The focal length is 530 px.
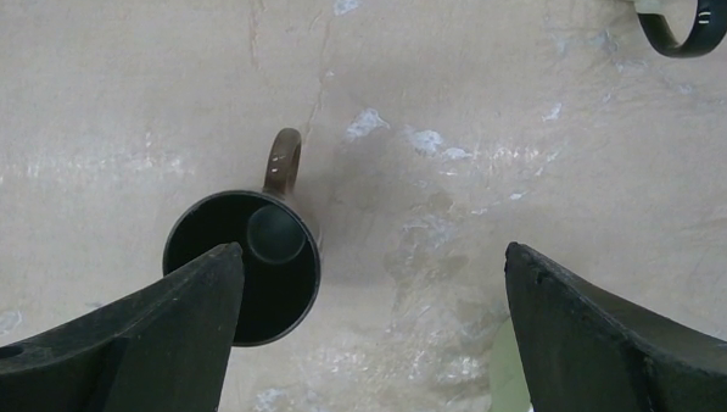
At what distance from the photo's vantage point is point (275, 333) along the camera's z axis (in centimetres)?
23.0

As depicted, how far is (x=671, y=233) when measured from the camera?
304mm

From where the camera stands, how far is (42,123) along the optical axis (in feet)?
1.000

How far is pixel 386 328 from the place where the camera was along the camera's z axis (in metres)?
0.315

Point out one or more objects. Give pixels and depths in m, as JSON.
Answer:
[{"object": "upright brown mug", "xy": [278, 257], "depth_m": 0.305}]

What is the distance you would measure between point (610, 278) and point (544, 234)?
48mm

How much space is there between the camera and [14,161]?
0.308 meters

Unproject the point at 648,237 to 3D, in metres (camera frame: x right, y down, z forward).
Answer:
(0.167, 0.018, 0.305)

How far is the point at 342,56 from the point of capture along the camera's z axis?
29.6 cm

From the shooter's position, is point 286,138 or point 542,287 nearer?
point 542,287

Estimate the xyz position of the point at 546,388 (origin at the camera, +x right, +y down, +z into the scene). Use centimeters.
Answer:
(4.0, 4.0, 11.5)

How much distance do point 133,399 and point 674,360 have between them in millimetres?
79

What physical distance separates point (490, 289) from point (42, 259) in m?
0.265

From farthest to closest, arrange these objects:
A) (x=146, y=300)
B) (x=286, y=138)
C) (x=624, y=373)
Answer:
(x=286, y=138)
(x=146, y=300)
(x=624, y=373)

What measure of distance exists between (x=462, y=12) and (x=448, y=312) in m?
0.172

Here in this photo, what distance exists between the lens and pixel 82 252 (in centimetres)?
31.4

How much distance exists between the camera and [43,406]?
6.2cm

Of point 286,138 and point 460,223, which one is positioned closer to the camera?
point 286,138
